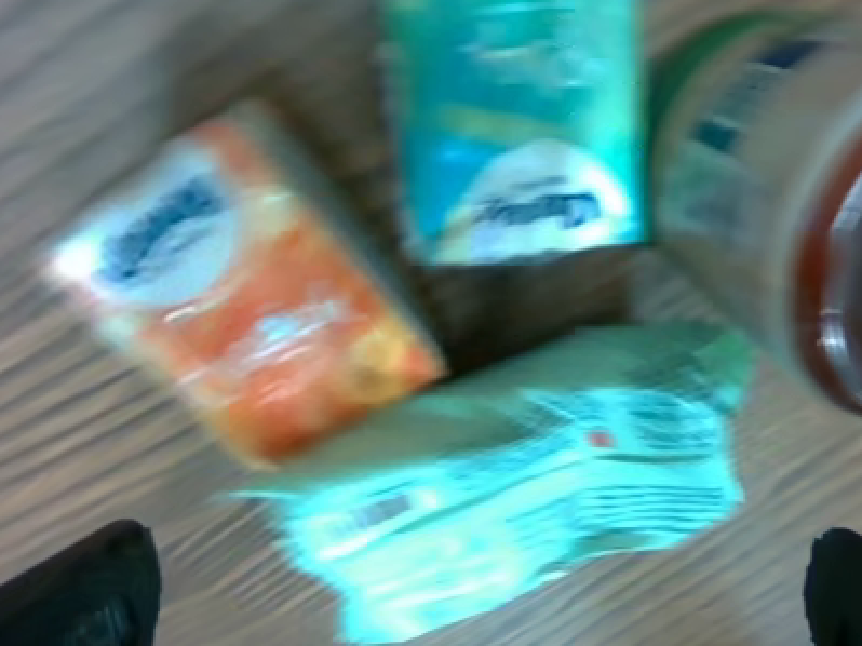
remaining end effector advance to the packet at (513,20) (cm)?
The axial distance from the jaws to the packet at (513,20) is 7.0cm.
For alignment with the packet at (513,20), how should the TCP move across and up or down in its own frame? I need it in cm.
Aligning the claw with the packet at (513,20) in the tool frame takes 0.2cm right and 6.5cm up.
